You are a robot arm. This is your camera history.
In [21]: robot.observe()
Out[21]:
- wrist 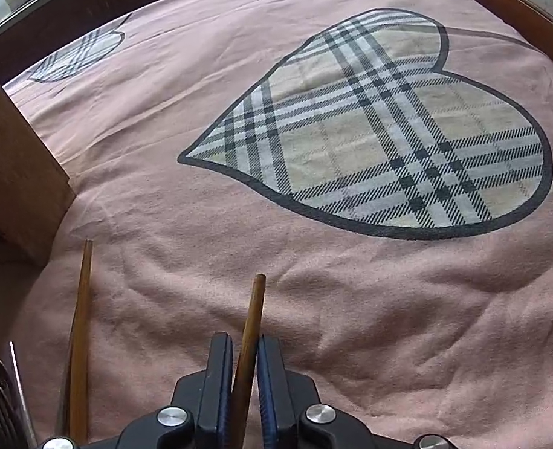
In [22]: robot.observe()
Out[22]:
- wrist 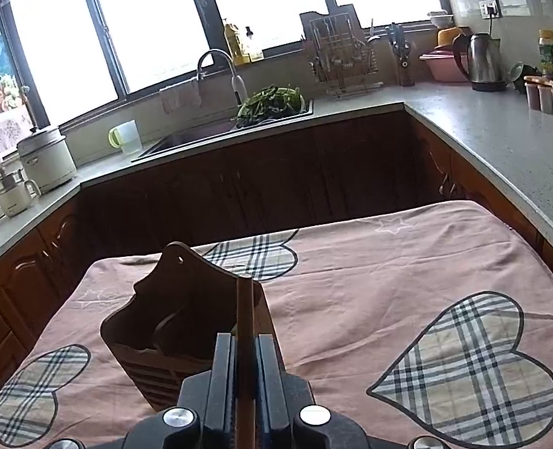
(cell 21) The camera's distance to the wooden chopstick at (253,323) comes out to 0.126 meters.
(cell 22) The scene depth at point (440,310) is 0.411 meters.
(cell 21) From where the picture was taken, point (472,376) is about 0.104 meters away.
